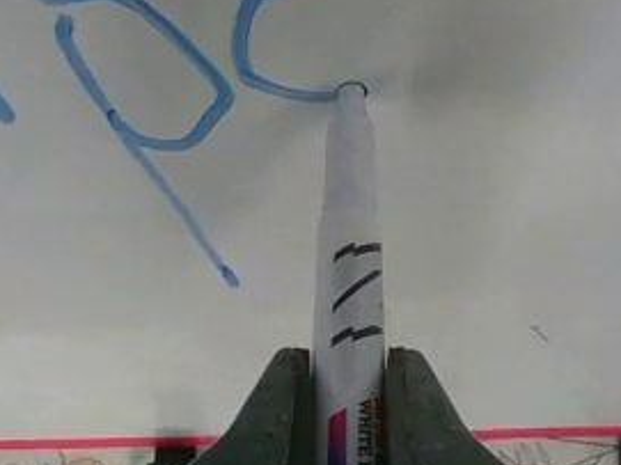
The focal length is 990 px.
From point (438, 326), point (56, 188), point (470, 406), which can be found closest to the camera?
point (56, 188)

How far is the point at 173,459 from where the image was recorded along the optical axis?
1.038ft

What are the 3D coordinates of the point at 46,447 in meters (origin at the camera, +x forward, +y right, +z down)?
(0.318, -0.084, 0.069)

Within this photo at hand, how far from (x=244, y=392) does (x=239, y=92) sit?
0.425 feet

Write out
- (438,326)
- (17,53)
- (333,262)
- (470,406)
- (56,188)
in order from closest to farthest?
(333,262) < (17,53) < (56,188) < (438,326) < (470,406)

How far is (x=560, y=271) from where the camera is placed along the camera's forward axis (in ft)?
0.737

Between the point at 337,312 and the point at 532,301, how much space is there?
110 mm

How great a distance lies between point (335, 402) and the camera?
12.2cm

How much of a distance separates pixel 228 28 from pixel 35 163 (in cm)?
5.4

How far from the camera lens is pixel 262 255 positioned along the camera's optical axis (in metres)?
0.219

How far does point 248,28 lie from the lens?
0.526 ft

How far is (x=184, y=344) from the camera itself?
0.257m

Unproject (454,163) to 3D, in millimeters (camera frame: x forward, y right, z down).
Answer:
(191, 28, -13)

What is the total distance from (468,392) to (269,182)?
4.50 inches

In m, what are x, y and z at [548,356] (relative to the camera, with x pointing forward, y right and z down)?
(0.262, 0.064, 0.033)

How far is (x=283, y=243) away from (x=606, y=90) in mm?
77

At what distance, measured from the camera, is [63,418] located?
296 mm

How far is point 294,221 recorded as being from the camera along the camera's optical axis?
8.20 inches

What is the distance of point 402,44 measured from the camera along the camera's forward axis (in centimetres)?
16.3

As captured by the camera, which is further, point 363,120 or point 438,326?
point 438,326

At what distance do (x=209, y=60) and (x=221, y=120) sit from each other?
16 mm

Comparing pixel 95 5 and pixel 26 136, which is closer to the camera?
pixel 95 5
